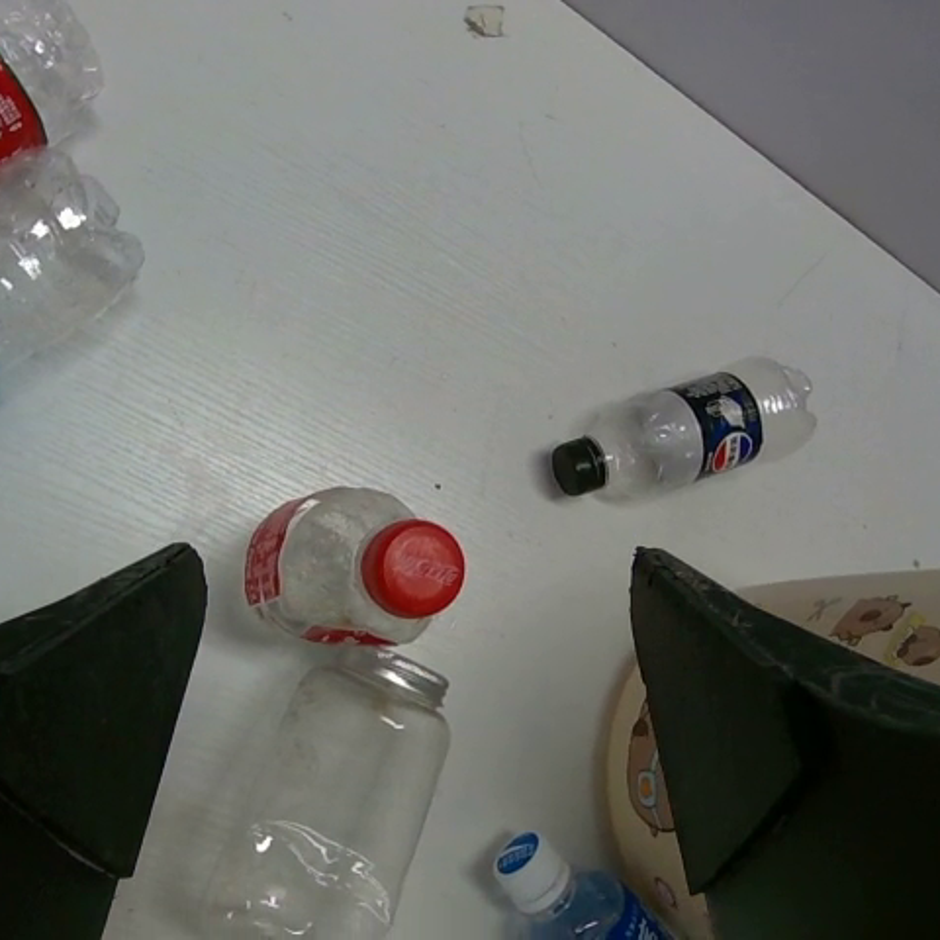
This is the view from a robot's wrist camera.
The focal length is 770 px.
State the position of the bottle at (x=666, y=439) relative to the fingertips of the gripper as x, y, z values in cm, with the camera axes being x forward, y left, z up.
(26.1, -12.6, 3.7)
